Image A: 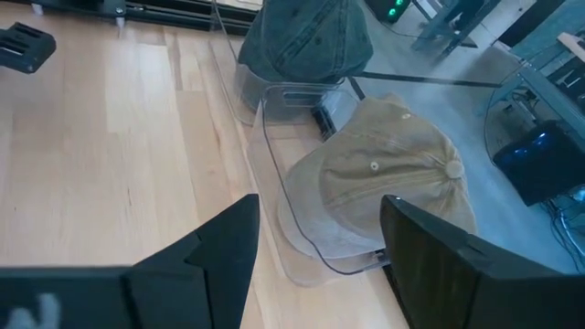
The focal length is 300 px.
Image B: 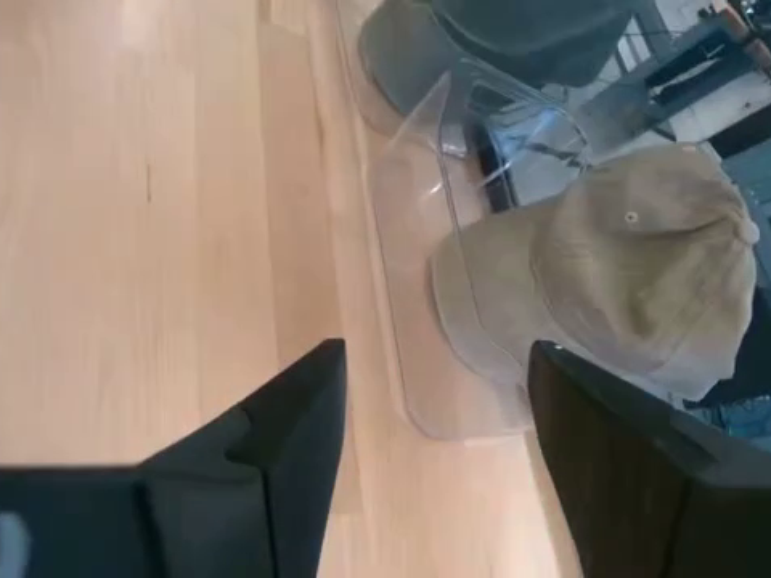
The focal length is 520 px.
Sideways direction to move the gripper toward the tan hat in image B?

right

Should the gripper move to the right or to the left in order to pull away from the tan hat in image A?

left

